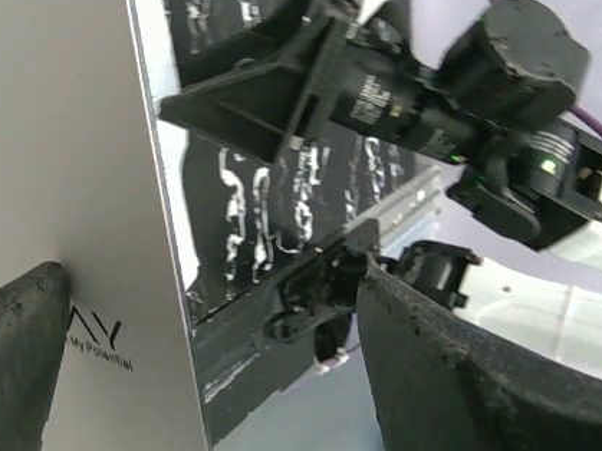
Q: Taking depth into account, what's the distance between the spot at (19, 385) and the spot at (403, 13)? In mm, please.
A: roughly 735 millimetres
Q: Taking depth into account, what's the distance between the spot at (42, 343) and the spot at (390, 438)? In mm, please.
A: roughly 71 millimetres
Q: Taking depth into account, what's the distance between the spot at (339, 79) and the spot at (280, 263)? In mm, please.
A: roughly 265 millimetres
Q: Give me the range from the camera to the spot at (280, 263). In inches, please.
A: Roughly 23.8 inches.
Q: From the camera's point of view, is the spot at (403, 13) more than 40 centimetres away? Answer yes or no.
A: Yes.
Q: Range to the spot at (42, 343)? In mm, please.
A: About 123 millimetres.
